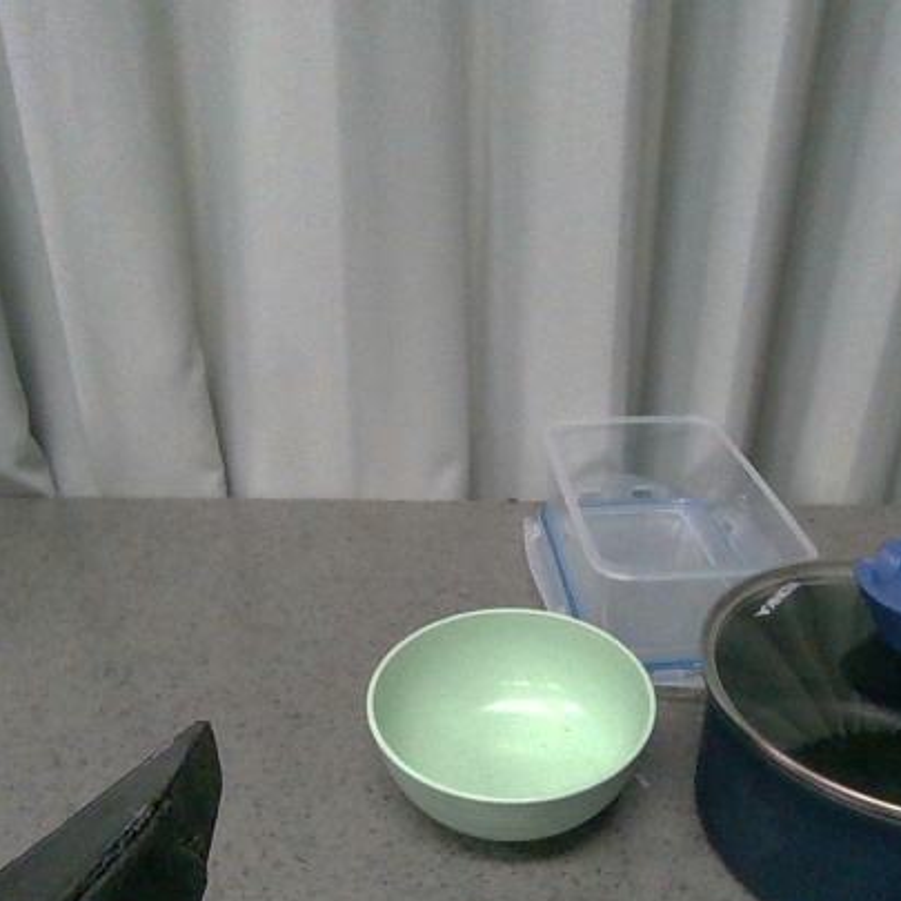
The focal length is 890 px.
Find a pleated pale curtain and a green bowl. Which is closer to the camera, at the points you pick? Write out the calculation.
Pleated pale curtain: pixel (339, 221), depth: about 59.4 cm
Green bowl: pixel (508, 721), depth: about 47.1 cm
Depths: 47.1 < 59.4
Closer: green bowl
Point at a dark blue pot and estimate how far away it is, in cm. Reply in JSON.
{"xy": [830, 837], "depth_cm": 33.9}
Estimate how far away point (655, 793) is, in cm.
44.4
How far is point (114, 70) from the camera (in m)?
0.546
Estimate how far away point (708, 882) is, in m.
0.398
